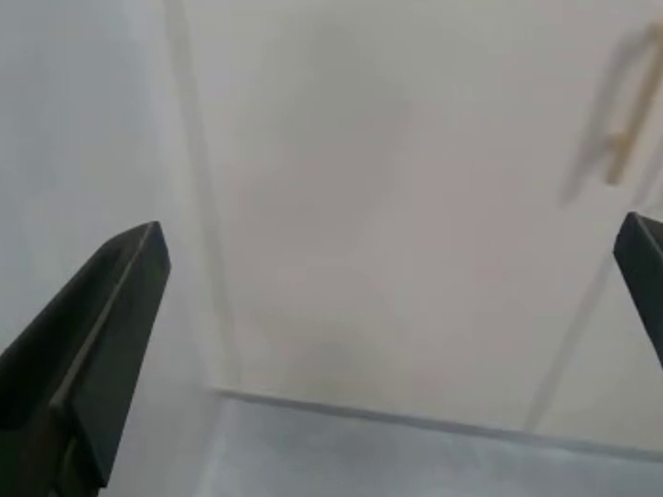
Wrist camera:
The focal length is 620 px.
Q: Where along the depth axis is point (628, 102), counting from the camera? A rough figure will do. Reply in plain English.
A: Along the camera's viewing axis, point (628, 102) is 48 cm out.
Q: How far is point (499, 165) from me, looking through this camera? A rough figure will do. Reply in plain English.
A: In this image, the depth of point (499, 165) is roughly 54 cm.
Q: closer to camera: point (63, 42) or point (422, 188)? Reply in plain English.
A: In the comparison between point (63, 42) and point (422, 188), the closer to the camera is point (63, 42).
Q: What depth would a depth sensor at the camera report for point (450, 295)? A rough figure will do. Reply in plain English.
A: Measured from the camera, point (450, 295) is 66 cm away.
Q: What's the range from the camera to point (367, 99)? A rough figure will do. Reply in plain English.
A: Point (367, 99) appears at a camera distance of 51 cm.
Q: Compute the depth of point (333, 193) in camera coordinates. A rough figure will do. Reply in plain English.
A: In camera coordinates, point (333, 193) has a depth of 58 cm.
